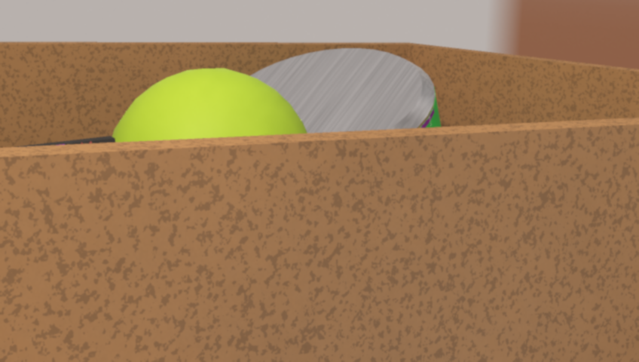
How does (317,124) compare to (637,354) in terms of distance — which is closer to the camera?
(637,354)

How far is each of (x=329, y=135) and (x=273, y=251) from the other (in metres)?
0.028

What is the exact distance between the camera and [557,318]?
33.0 cm

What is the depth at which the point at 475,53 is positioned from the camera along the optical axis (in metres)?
0.584

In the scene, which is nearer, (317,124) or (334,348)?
(334,348)

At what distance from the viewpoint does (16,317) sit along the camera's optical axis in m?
0.243

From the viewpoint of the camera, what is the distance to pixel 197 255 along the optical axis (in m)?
0.264

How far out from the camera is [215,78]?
0.393m

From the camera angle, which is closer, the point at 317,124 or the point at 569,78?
the point at 317,124

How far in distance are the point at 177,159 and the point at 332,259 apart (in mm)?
44

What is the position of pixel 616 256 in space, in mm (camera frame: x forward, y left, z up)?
(339, -72, -18)

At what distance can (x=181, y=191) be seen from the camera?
0.260 metres

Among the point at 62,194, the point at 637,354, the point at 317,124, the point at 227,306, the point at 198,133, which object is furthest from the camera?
the point at 317,124

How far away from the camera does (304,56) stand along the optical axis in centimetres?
54.1

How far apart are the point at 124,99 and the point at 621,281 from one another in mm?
250

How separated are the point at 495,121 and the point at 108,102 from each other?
0.522 ft

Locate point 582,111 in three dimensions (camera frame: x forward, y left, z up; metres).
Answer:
(0.539, -0.101, 0.027)

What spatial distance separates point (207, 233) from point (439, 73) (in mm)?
350

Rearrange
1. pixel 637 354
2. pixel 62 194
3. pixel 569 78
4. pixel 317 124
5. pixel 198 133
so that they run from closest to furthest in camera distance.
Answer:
1. pixel 62 194
2. pixel 637 354
3. pixel 198 133
4. pixel 317 124
5. pixel 569 78

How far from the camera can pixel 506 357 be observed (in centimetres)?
32.1

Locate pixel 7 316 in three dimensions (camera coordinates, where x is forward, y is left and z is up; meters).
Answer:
(0.242, 0.054, -0.023)

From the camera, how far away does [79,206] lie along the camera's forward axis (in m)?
0.247
